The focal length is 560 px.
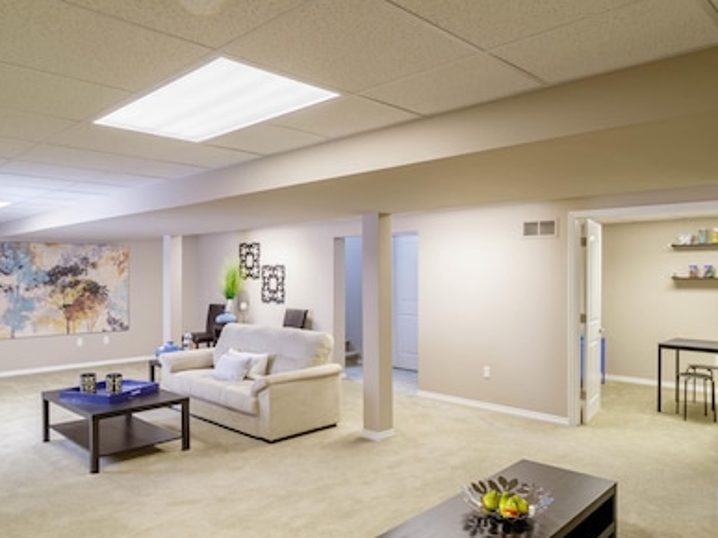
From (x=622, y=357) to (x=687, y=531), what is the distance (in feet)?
15.4

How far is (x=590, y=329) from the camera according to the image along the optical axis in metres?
5.68

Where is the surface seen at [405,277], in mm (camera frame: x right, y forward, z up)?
(751, 9097, -138)

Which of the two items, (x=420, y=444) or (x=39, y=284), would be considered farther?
(x=39, y=284)

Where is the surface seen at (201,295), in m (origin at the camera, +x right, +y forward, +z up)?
(-2.84, 10.19, -0.49)

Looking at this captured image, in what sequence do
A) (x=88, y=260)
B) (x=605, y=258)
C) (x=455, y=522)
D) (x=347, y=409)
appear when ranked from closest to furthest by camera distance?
(x=455, y=522)
(x=347, y=409)
(x=605, y=258)
(x=88, y=260)

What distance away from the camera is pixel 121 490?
3876 millimetres

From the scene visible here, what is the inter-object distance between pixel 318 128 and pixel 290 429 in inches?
116

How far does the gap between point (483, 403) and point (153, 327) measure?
20.7 feet

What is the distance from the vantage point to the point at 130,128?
319cm

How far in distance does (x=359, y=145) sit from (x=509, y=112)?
97 cm

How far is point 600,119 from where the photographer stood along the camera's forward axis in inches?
89.4

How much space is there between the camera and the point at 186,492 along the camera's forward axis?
3.82 m

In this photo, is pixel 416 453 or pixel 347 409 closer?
pixel 416 453

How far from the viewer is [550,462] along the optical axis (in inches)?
173

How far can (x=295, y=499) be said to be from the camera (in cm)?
368

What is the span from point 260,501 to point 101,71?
8.90ft

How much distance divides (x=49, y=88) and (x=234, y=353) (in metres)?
3.87

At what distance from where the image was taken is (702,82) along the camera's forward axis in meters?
2.02

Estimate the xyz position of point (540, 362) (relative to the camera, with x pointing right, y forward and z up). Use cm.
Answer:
(185, 570, -95)

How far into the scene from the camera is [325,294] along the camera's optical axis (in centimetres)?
805

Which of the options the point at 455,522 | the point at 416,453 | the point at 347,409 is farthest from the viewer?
the point at 347,409

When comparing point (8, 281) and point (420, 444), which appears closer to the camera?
point (420, 444)
